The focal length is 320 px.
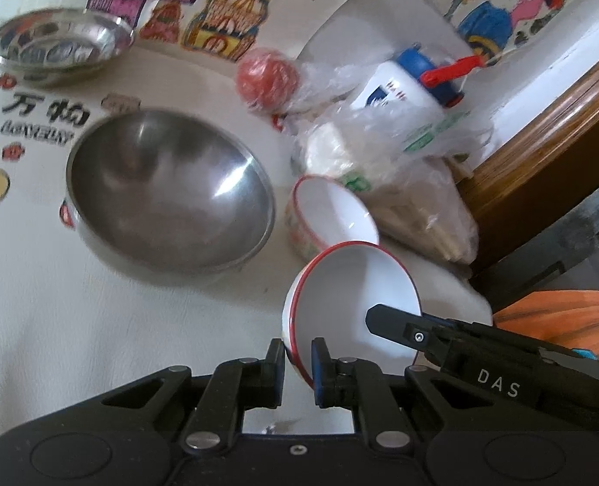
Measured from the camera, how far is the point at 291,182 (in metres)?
0.315

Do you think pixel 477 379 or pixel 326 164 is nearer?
pixel 477 379

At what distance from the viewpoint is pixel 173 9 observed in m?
0.281

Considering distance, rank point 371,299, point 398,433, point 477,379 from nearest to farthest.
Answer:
point 398,433 → point 477,379 → point 371,299

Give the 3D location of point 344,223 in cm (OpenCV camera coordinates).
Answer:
(4.2, -1.8, 29.8)

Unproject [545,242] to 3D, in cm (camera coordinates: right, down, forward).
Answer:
(53.5, -1.3, 55.7)

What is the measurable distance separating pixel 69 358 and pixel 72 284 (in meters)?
0.042

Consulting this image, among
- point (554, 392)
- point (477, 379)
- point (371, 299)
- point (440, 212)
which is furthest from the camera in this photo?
point (440, 212)

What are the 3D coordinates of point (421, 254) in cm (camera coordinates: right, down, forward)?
(15.3, 1.2, 38.6)

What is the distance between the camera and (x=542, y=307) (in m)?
0.556

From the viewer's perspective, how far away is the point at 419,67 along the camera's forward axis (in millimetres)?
331

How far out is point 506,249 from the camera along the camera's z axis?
0.598 m

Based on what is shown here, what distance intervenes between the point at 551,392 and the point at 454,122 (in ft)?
0.914

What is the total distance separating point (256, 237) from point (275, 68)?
231 mm

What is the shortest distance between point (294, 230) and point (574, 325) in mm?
679

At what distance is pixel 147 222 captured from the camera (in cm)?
17.4

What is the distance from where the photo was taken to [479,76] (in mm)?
415

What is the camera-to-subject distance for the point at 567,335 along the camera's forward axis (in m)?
0.510

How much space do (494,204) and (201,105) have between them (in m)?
0.459

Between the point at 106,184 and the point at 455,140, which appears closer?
the point at 106,184

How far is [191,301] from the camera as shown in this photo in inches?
7.29

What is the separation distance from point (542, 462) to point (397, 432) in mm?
33

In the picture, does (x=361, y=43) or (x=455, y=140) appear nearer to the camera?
(x=455, y=140)
